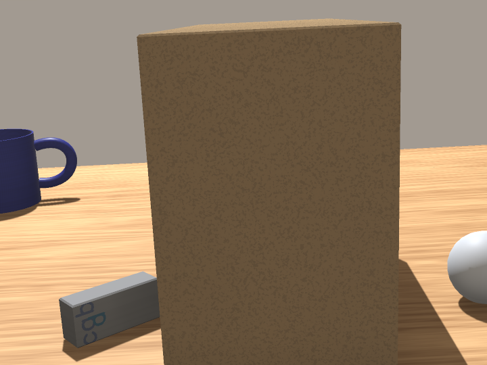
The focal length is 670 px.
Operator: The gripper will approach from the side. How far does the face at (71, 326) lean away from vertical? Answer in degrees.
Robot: about 0°
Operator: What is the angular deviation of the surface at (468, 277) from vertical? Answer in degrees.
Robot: about 0°
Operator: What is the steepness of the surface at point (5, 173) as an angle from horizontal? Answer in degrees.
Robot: about 90°
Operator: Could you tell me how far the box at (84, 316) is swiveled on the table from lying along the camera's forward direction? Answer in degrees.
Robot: about 50°
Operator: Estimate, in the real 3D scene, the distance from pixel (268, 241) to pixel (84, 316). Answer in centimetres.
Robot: about 13 cm
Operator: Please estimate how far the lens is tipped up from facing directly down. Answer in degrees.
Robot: about 76°
